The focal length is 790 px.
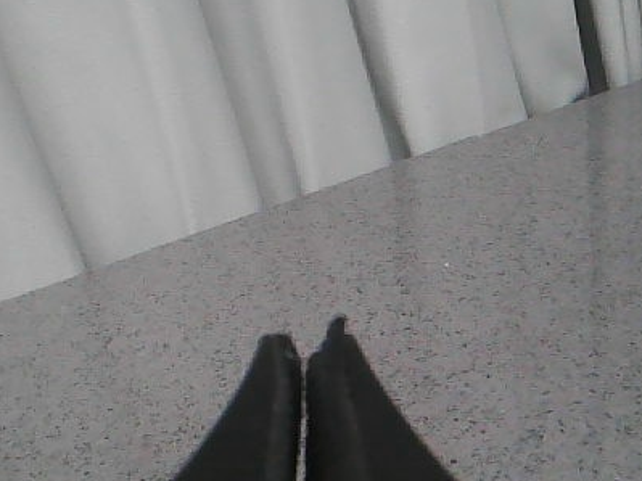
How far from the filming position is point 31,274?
659mm

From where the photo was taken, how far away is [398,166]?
0.747 meters

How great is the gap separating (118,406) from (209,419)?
66mm

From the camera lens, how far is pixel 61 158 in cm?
66.3

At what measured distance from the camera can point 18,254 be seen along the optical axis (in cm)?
64.8

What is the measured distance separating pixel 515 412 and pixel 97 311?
329 millimetres

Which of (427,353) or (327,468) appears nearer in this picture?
(327,468)

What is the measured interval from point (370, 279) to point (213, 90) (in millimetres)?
219

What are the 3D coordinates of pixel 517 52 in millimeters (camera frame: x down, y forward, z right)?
(-198, 826, 207)

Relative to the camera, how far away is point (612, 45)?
2.768ft

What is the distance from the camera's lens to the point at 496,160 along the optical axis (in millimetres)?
715

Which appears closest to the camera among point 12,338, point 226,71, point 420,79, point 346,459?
point 346,459

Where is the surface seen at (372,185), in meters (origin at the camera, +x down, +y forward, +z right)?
(-0.050, 0.720, 0.047)

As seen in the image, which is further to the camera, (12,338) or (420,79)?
(420,79)

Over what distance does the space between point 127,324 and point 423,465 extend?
52.0cm

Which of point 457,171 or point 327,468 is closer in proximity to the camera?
point 327,468

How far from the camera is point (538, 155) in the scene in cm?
70.5

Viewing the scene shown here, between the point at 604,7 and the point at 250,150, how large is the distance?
0.413 meters

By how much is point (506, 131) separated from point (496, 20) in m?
0.108

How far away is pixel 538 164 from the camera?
68.8cm

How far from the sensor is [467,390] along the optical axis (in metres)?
0.440

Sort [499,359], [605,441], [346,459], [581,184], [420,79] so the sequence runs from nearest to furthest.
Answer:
[346,459]
[605,441]
[499,359]
[581,184]
[420,79]

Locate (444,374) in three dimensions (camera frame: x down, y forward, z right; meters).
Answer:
(0.074, 0.457, 0.069)
